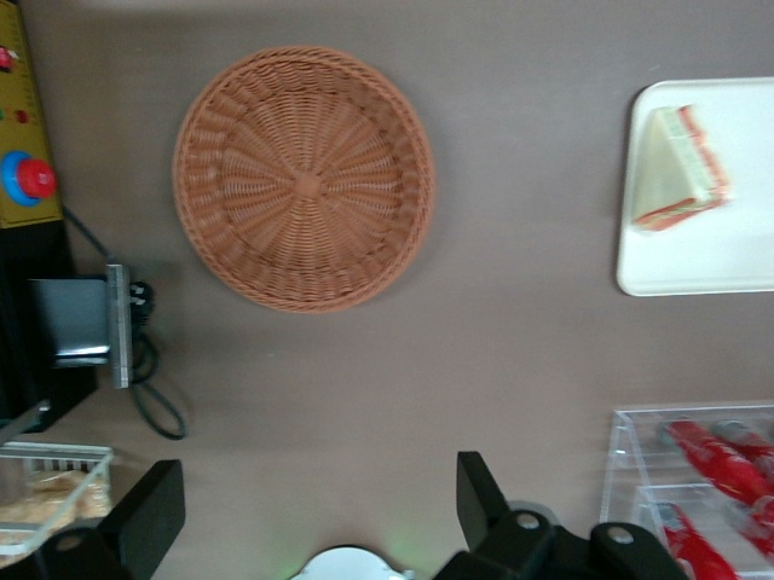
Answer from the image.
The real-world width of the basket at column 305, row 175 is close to 0.292 m.
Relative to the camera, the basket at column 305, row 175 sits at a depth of 0.568 m.
